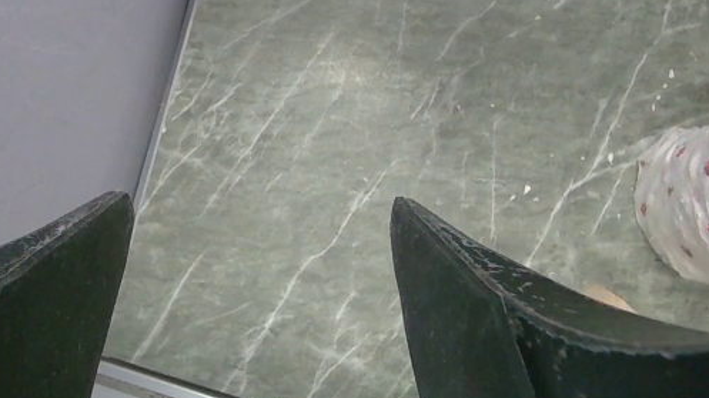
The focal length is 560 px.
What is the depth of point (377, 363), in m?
0.430
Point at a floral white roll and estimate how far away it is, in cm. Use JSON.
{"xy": [688, 183], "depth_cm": 34.2}
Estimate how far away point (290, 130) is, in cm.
48.2
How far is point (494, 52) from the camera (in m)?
0.463
